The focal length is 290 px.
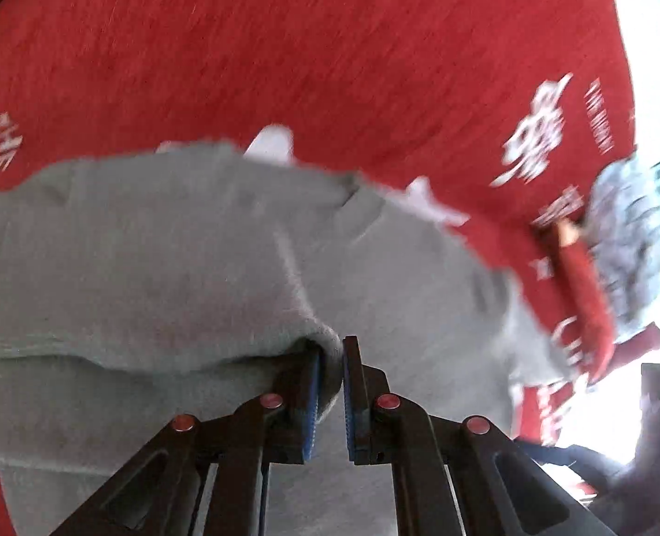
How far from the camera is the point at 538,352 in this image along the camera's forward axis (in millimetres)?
335

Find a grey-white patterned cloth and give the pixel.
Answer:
(628, 242)

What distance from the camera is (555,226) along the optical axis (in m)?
0.51

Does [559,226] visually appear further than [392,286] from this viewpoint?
Yes

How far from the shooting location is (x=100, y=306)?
0.12 metres

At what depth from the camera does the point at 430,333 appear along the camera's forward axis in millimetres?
239

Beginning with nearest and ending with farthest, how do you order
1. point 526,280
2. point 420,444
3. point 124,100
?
point 420,444 < point 124,100 < point 526,280

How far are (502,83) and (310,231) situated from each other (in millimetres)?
233

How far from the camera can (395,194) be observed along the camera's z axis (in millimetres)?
318

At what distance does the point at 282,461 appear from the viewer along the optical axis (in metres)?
0.06

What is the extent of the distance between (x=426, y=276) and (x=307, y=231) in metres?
0.13

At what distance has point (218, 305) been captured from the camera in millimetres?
154

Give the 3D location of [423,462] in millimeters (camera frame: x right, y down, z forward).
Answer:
(21, 45, 52)

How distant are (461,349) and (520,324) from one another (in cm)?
15.9

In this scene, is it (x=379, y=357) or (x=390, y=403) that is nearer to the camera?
(x=390, y=403)

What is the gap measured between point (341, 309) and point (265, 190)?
0.364 ft

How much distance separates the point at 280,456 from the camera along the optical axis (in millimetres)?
65

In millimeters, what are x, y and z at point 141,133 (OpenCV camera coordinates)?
(-146, -104, 166)
